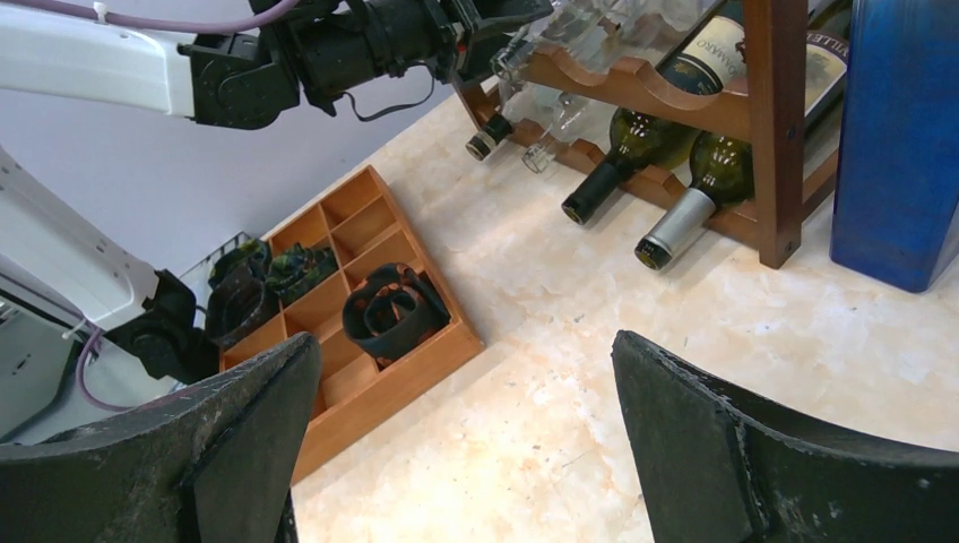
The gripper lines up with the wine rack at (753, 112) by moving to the right.
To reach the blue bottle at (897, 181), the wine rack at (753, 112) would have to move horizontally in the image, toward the right.
